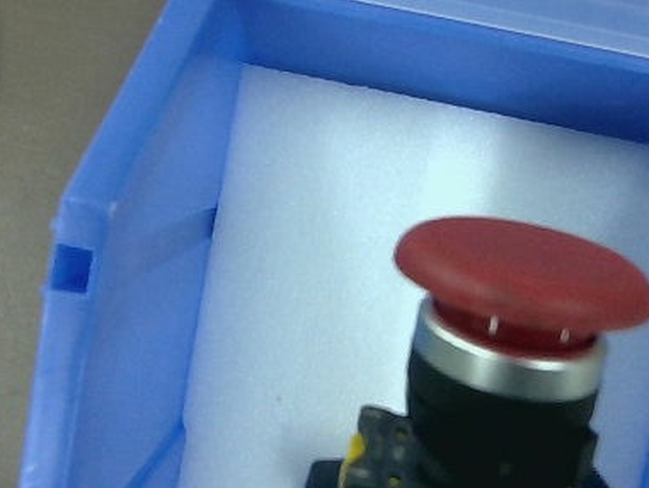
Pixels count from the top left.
Q1. Work out whether the red-capped button at (525, 275) or the surface at (189, 255) is the more distant one.
A1. surface at (189, 255)

Q2. Who's farther from the camera here, the surface at (268, 205) or the surface at (530, 471)?
A2. surface at (268, 205)

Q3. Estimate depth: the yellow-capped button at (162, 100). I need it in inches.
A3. not in view

Q4. Judging from the image, how far is the surface at (510, 70) from the surface at (118, 0)? I need it in inches.
A4. 6.3

